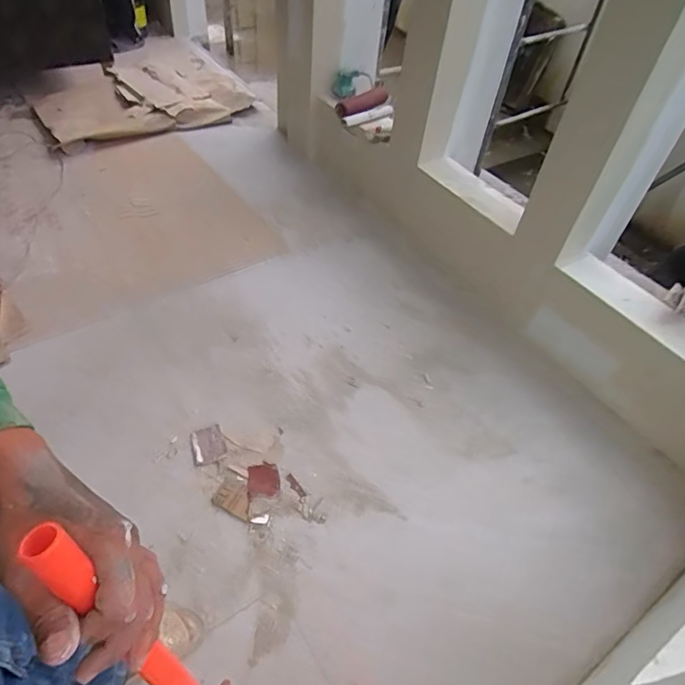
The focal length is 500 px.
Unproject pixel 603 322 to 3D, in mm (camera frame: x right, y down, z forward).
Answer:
(866, -67, 1664)

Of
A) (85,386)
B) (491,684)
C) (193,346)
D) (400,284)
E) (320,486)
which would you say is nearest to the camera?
(491,684)

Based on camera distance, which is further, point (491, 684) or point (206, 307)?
point (206, 307)

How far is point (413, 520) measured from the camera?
146.2 cm

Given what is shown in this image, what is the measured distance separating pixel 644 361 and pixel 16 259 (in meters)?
2.383

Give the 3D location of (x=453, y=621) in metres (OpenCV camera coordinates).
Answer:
(0.286, 0.717, 1.294)

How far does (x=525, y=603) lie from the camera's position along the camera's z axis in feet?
4.378

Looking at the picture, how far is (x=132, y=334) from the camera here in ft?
6.210

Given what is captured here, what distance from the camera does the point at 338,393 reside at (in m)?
1.763

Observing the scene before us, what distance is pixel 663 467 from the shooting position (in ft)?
5.274

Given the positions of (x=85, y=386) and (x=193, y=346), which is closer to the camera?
(x=85, y=386)

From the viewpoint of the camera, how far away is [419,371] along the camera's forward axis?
72.37 inches

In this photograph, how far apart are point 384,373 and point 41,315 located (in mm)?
1324

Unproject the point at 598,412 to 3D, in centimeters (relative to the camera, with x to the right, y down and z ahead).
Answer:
(88.6, 24.2, 173.6)

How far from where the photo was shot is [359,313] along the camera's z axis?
206.4cm

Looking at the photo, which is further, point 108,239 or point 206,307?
point 108,239

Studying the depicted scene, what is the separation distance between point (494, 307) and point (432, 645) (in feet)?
4.033

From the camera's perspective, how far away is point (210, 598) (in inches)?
51.45

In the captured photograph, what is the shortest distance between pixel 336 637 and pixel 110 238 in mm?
1860

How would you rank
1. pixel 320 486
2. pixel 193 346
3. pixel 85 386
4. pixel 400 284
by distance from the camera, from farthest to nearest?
pixel 400 284, pixel 193 346, pixel 85 386, pixel 320 486

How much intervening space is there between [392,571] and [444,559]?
15.2 centimetres

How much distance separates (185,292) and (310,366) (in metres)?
0.648

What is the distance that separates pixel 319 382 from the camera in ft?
5.871
